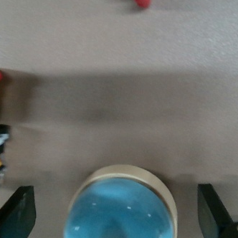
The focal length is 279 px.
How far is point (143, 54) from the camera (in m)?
0.158
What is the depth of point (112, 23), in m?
0.159
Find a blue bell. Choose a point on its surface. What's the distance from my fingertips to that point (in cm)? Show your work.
Where the fingertips would meet: at (115, 190), depth ≈ 16.4 cm
Blue bell: at (120, 218), depth ≈ 13.6 cm
Ahead = object depth − fingertip depth = 13.6 − 16.4 = -2.8 cm
Right of the fingertips ≈ 0.4 cm
Down from the fingertips ≈ 0.4 cm
Distance = √(ahead² + right² + down²) = √((-2.8)² + 0.4² + 0.4²) = 2.9 cm
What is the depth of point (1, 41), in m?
0.169
